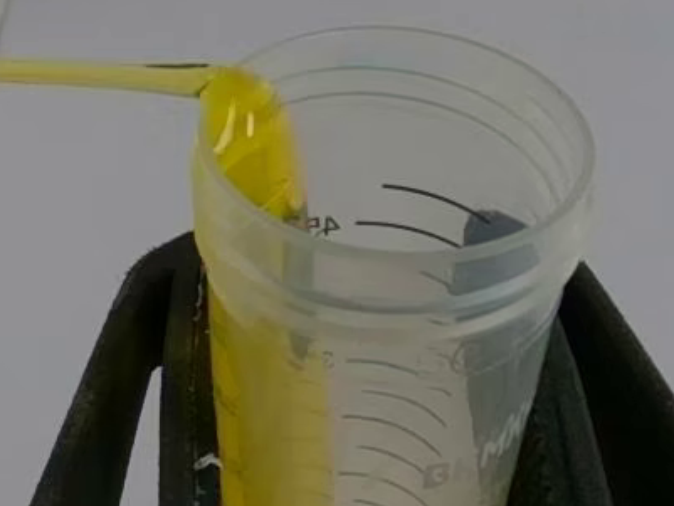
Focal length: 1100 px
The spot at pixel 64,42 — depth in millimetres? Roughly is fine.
Approximately 388mm

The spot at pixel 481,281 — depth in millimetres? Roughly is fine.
Approximately 92mm

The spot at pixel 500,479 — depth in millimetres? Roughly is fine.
Approximately 106mm

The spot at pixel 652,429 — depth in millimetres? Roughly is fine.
Approximately 97mm

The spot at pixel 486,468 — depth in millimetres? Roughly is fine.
Approximately 103mm

